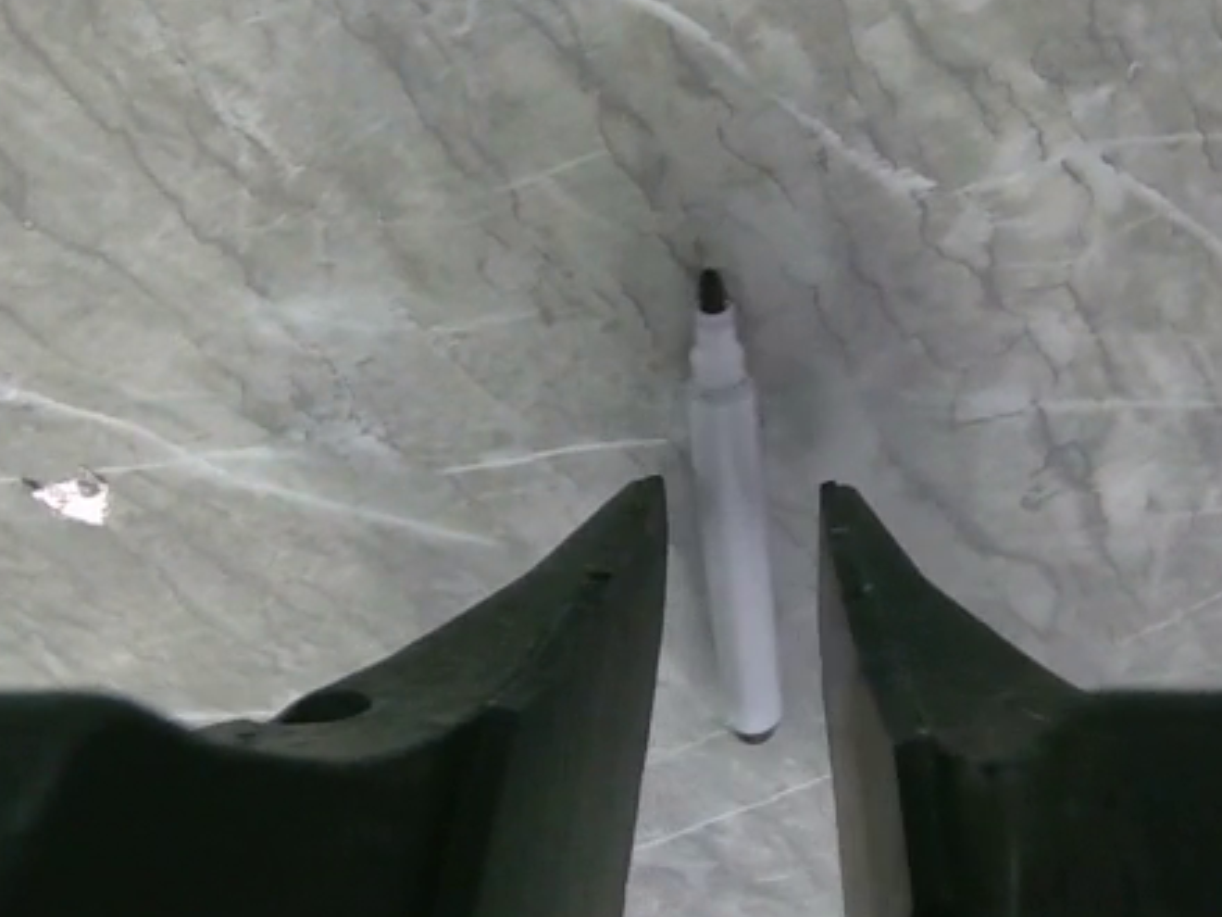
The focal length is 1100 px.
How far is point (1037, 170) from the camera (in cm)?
13.4
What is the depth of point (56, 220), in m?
0.12
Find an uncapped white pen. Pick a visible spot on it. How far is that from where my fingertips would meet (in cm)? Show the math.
Where the fingertips would meet: pixel (736, 508), depth ≈ 14.9 cm
Uncapped white pen: pixel (723, 462), depth ≈ 15.2 cm
Forward = object depth - fingertip depth = 15.2 - 14.9 = 0.3 cm
Right of the fingertips ≈ -0.2 cm
Down from the fingertips ≈ -0.6 cm
Total distance = √(forward² + right² + down²) = √(0.3² + (-0.2)² + (-0.6)²) = 0.7 cm
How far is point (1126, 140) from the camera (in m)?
0.13
